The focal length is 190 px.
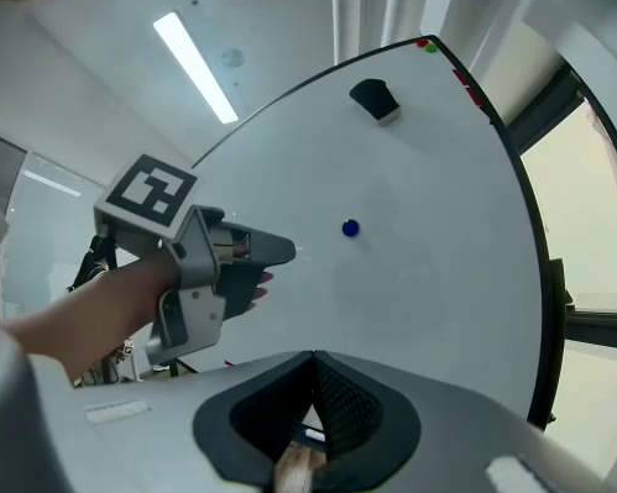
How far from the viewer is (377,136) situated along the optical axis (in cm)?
32.3

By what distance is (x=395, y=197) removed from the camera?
0.293 metres

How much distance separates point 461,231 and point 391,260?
11.7 cm

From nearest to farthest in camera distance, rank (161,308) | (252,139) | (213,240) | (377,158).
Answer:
(161,308) < (213,240) < (377,158) < (252,139)

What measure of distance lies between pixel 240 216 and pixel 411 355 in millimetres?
512

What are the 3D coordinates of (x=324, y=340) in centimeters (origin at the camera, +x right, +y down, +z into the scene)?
(2.9, 17.5, 32.2)

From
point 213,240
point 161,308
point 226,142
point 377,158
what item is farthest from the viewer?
point 226,142

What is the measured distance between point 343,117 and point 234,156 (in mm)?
396

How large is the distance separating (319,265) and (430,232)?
200 mm

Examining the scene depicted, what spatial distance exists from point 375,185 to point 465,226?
16.3 cm

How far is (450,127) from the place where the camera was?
0.823 ft

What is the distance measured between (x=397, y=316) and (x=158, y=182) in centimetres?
32.9

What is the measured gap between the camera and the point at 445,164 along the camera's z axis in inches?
9.94

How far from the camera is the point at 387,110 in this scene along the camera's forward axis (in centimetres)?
29.3

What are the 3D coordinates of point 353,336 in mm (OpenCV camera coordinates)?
(76, 155, 294)

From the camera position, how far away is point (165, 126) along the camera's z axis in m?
1.959

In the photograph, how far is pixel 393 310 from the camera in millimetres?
267

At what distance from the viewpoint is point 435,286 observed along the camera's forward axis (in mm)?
240

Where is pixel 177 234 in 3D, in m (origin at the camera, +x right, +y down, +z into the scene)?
(-0.088, -0.009, 0.112)

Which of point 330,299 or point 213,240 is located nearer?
point 213,240

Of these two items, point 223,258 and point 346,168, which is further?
point 346,168

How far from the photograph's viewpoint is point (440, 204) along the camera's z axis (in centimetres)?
25.2

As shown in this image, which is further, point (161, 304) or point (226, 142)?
point (226, 142)
